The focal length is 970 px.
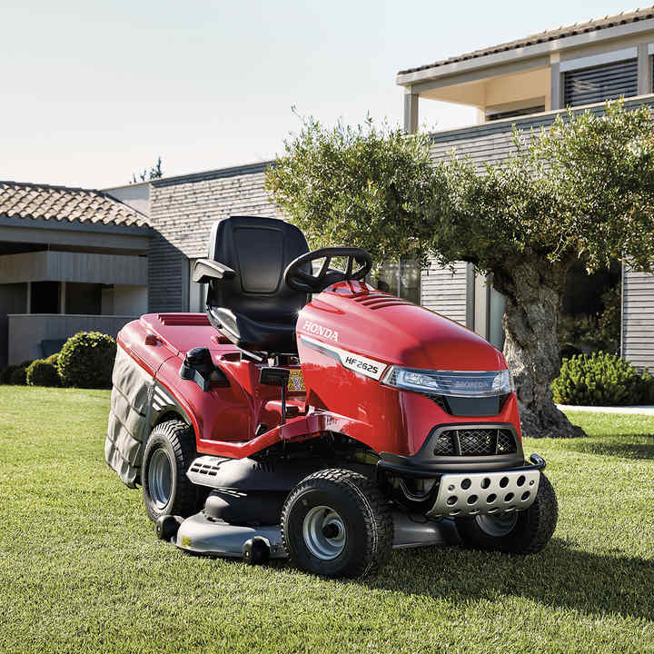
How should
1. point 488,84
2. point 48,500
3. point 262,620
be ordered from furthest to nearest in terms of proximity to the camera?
1. point 488,84
2. point 48,500
3. point 262,620

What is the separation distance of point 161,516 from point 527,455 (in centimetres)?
454

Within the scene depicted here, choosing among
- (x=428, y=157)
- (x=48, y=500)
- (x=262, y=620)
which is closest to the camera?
(x=262, y=620)

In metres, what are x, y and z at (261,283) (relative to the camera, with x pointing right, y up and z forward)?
(-0.42, 0.28, 6.22)

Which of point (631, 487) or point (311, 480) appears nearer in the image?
point (311, 480)

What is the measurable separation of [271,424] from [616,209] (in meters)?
5.75

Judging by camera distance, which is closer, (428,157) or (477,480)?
(477,480)

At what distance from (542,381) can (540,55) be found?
1058 centimetres

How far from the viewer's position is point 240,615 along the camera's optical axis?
4199 mm

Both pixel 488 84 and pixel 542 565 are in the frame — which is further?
pixel 488 84

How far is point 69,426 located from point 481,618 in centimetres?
809

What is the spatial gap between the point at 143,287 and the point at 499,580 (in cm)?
1966

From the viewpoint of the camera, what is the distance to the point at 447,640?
12.9 ft

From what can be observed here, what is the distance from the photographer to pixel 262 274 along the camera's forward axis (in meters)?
6.23

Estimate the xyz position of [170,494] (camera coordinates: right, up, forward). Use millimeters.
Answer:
(-937, -1002, 5824)

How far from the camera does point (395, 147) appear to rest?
11109 mm

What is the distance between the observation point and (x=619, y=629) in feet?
13.4

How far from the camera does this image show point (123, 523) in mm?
6004

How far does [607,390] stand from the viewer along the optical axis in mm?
14758

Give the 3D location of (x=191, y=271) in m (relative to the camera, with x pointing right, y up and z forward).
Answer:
(-3.16, 1.30, 22.70)

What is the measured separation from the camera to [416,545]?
522 centimetres

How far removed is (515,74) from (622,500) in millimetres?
16032

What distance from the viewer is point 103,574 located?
479cm
